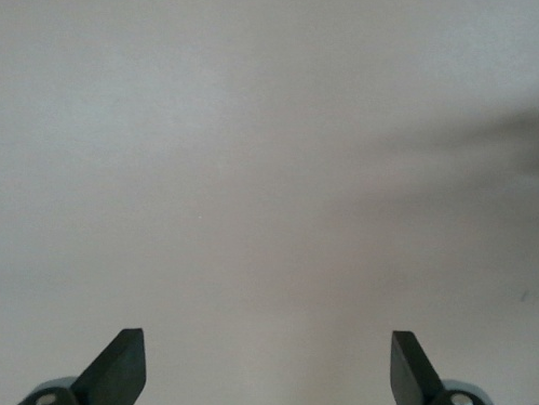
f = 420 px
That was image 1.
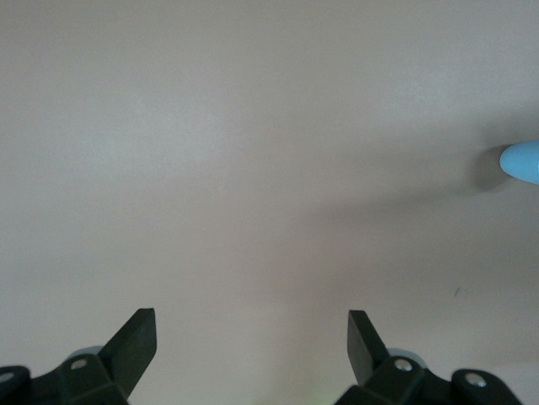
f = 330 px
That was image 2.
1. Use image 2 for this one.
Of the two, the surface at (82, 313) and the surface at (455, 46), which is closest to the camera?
Between the surface at (82, 313) and the surface at (455, 46), the one closer to the camera is the surface at (455, 46).
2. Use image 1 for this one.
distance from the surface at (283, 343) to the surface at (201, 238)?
Going straight from the surface at (283, 343) to the surface at (201, 238) covers 20.5 cm.
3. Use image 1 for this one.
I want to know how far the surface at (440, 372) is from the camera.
The z-distance from the camera to the surface at (440, 372) is 64.1 cm.
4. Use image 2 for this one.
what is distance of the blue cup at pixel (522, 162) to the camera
The blue cup at pixel (522, 162) lies at roughly 51.1 cm from the camera.
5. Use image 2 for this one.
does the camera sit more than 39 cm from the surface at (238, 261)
Yes.
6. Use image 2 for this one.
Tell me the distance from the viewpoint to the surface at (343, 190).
The surface at (343, 190) is at a depth of 59.0 cm.
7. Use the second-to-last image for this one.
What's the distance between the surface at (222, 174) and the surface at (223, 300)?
The segment joining the surface at (222, 174) and the surface at (223, 300) has a length of 18.9 cm.
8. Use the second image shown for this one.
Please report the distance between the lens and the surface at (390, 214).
The z-distance from the camera to the surface at (390, 214) is 59.7 cm.
